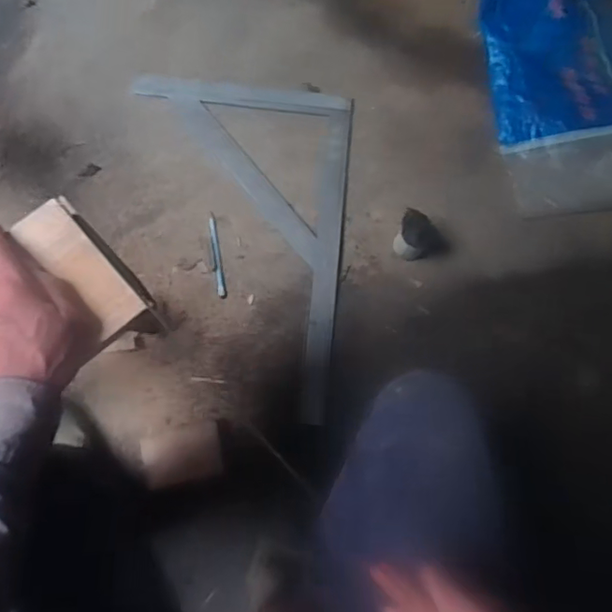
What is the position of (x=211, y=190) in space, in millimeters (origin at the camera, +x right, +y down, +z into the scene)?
(-172, -209, 1001)

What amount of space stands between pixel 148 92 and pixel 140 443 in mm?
619

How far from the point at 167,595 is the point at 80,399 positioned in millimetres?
487

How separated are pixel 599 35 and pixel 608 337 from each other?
0.59m

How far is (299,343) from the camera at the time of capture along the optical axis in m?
0.97

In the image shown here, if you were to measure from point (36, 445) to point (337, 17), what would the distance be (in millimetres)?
980

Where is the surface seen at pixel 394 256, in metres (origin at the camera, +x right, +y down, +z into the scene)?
(0.160, -0.089, 1.004)

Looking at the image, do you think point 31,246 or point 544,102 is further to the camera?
point 544,102

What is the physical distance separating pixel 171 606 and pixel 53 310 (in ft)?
0.89

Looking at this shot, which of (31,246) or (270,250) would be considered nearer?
(31,246)

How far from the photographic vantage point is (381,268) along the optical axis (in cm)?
100.3

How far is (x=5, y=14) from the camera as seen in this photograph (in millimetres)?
1021

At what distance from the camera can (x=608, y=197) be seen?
39.79 inches

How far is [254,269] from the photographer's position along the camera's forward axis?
3.254ft

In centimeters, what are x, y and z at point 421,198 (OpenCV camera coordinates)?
(22.2, -20.6, 106.5)

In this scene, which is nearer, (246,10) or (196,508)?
(196,508)

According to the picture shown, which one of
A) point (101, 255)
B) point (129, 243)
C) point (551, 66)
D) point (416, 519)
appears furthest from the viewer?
point (551, 66)

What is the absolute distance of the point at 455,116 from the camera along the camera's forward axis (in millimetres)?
1052

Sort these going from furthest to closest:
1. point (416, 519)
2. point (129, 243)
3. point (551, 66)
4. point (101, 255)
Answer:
point (551, 66) → point (129, 243) → point (416, 519) → point (101, 255)

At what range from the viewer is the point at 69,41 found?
1.00 metres

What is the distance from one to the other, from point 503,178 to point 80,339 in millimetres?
858

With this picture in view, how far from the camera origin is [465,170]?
105.2cm

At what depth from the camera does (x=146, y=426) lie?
909 mm
